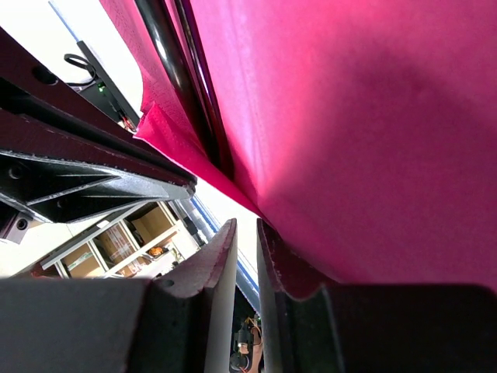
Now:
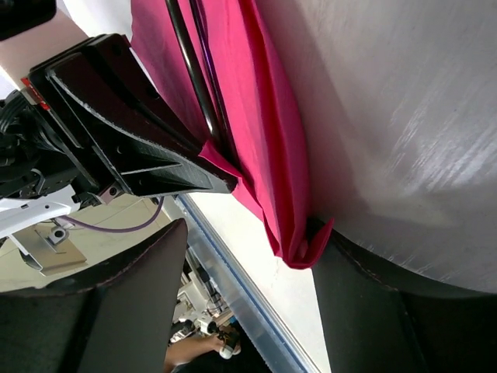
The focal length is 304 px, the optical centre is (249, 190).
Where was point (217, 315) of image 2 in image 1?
hidden
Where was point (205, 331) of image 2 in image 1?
hidden
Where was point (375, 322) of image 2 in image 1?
on the gripper
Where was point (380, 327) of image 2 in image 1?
on the gripper
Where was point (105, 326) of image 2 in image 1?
on the gripper
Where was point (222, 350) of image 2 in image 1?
hidden
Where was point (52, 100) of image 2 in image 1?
out of view
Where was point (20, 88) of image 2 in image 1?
out of view
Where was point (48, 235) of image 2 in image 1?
hidden
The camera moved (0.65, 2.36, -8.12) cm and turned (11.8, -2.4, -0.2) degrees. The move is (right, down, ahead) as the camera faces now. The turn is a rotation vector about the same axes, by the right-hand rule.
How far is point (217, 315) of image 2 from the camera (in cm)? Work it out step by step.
In image 1: hidden, so can't triangulate
Depth ≈ 111.9 cm
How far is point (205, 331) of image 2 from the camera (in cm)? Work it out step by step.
In image 1: hidden, so can't triangulate
Depth ≈ 100.1 cm
